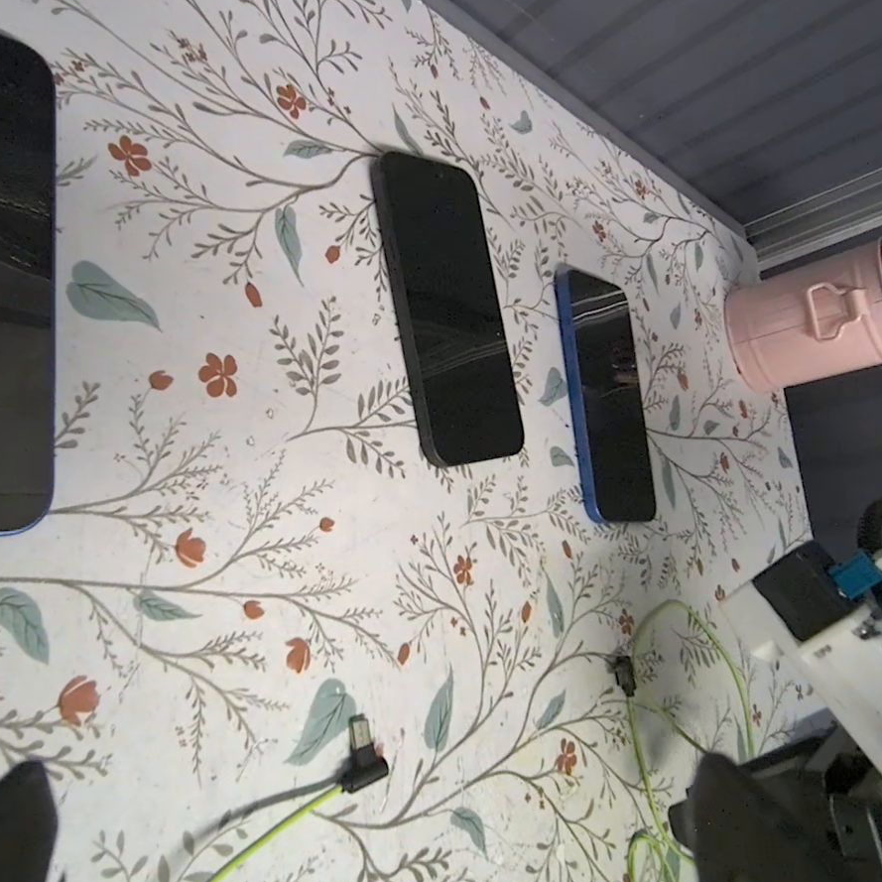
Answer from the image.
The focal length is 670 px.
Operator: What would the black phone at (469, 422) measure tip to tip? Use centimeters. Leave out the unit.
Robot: 14.7
